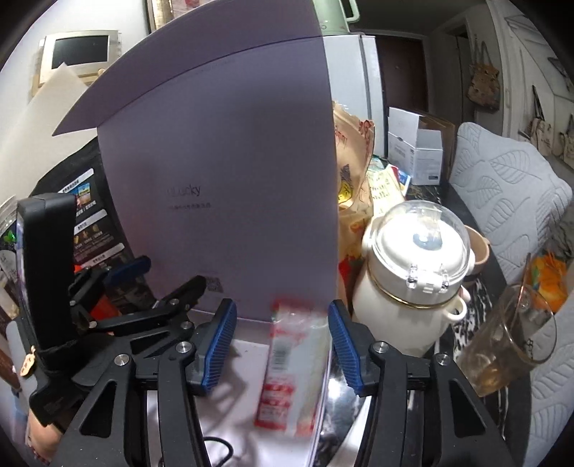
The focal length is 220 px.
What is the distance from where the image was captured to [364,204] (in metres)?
0.152

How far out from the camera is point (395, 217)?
144mm

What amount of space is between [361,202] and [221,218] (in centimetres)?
10.1

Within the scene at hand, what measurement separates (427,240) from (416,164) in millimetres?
462

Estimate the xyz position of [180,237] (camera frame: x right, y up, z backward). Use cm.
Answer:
(-8.8, 0.7, -17.6)

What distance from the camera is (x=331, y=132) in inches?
4.20

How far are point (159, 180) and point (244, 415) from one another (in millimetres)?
231

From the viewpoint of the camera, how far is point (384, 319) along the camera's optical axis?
0.144 m

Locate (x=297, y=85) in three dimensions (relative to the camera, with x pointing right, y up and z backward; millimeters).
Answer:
(8, 85, -96)

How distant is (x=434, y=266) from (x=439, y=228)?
0.099 feet

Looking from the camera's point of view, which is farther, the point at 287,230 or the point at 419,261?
the point at 287,230

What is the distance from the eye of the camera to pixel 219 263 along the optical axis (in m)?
0.179

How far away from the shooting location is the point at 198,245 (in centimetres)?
17.5

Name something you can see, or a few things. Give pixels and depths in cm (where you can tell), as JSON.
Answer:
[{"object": "white carton", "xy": [416, 151], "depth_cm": 43.5}, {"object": "glass cup", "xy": [509, 338]}, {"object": "cream lidded pot", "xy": [413, 284], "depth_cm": 11.0}, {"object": "grey quilted cushion", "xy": [509, 187]}]

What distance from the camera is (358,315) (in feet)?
0.565

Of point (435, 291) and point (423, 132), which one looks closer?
point (435, 291)

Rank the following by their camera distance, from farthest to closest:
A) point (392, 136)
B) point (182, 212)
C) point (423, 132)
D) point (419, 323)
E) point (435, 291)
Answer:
point (392, 136), point (423, 132), point (182, 212), point (419, 323), point (435, 291)

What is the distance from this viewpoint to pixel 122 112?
0.402 feet
